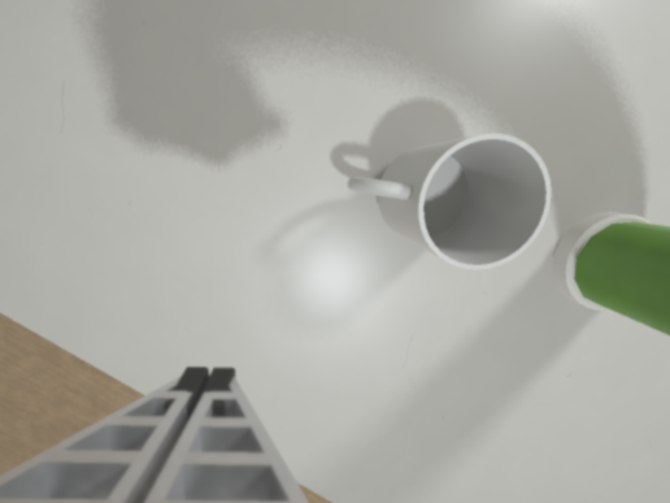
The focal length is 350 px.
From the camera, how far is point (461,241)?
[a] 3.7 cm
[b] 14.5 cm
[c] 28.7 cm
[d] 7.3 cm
[c] 28.7 cm

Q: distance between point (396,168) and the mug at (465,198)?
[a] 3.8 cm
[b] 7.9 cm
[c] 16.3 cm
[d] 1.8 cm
[b] 7.9 cm

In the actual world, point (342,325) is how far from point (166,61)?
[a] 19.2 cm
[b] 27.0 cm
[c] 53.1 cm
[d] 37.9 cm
[b] 27.0 cm

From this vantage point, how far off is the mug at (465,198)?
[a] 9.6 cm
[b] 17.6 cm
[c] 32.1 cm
[c] 32.1 cm

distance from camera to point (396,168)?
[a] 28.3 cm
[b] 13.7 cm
[a] 28.3 cm

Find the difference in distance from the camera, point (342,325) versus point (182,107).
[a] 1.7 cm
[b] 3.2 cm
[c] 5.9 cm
[c] 5.9 cm

